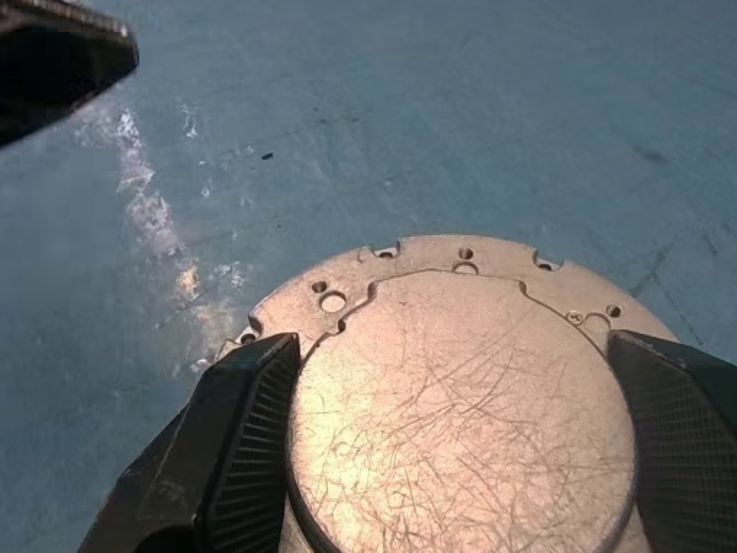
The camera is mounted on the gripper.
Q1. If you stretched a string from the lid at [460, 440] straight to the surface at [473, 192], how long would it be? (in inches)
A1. 4.4

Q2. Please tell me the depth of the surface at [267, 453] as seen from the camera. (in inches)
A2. 3.2

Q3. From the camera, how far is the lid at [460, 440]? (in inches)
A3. 3.5

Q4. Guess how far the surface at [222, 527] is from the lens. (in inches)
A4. 2.6

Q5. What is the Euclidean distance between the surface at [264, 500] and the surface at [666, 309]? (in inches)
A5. 5.1

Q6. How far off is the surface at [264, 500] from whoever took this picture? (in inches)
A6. 3.1

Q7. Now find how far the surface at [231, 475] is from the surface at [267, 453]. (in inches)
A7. 0.5

